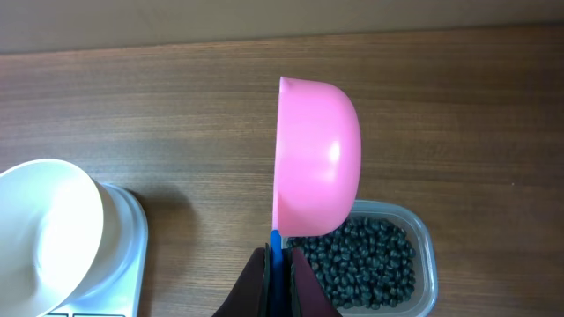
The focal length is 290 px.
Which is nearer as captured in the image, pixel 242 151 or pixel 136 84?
pixel 242 151

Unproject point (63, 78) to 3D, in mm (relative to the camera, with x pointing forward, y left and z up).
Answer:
(489, 374, 137)

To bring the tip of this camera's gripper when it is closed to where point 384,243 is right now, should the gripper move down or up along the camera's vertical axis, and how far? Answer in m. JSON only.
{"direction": "down", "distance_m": 0.057}

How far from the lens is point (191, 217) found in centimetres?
38.9

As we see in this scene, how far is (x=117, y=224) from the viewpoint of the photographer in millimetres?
329

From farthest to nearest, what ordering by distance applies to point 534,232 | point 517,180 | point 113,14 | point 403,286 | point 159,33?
point 159,33
point 113,14
point 517,180
point 534,232
point 403,286

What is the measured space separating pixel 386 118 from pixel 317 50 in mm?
157

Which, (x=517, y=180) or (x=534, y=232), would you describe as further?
(x=517, y=180)

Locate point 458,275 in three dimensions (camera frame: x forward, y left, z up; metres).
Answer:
(0.339, -0.215, -0.141)

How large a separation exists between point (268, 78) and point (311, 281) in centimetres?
41.3

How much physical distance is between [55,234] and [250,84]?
33.1 centimetres

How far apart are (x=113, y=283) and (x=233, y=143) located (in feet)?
0.760

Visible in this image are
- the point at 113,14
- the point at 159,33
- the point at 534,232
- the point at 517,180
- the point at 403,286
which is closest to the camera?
the point at 403,286

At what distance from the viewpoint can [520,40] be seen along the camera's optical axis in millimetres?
438

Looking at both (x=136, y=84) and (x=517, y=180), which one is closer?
(x=517, y=180)

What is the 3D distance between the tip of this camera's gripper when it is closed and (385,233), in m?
0.252

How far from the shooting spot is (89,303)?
34.0 centimetres

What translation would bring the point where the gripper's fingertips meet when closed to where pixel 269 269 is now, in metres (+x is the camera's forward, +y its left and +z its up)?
(-0.017, 0.002, 0.004)

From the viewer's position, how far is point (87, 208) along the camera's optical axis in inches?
14.10

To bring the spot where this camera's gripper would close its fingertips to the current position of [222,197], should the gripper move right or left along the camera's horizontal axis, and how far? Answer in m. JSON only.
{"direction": "left", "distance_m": 0.078}

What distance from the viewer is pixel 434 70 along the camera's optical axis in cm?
43.3

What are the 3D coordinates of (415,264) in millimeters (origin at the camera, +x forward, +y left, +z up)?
(300, -144, -113)

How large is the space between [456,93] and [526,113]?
9.4 centimetres

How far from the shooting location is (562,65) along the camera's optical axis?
41.7cm

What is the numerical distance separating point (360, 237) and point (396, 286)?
6.0 centimetres

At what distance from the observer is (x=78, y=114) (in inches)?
18.15

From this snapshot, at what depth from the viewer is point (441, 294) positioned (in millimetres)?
333
